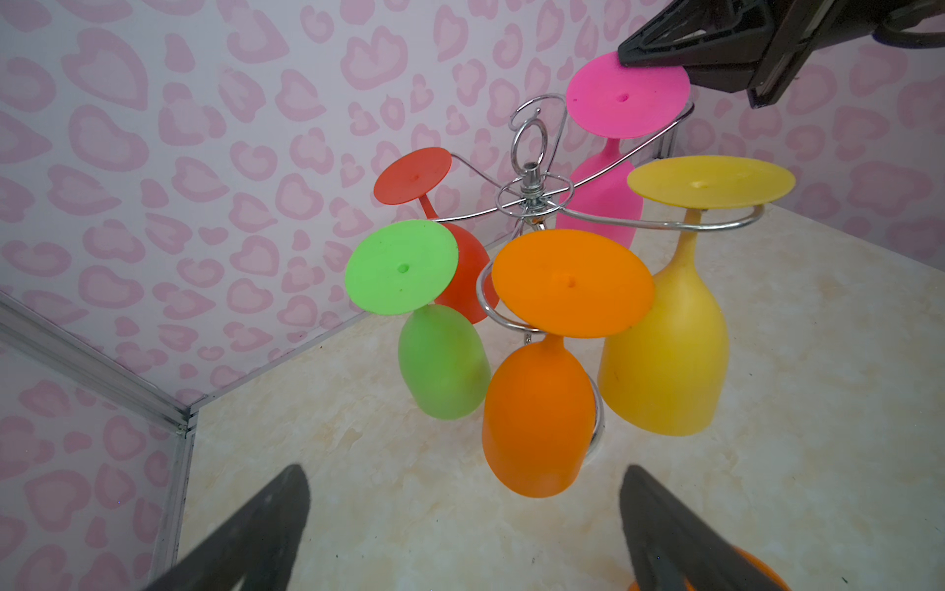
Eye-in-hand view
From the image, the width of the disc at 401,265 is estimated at 7.4cm.
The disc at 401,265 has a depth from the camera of 21.8cm.
